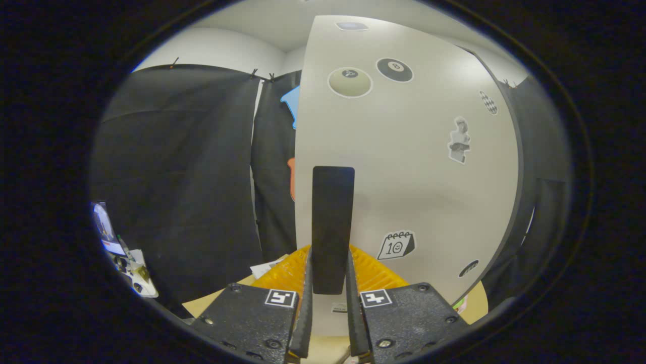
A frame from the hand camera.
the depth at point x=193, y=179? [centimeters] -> 75.2 cm
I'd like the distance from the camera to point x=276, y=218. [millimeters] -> 1157 mm
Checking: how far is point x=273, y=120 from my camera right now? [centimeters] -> 113.7 cm
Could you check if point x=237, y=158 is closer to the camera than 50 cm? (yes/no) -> No
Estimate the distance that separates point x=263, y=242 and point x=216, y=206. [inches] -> 21.6 in
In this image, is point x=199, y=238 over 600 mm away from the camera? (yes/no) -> Yes
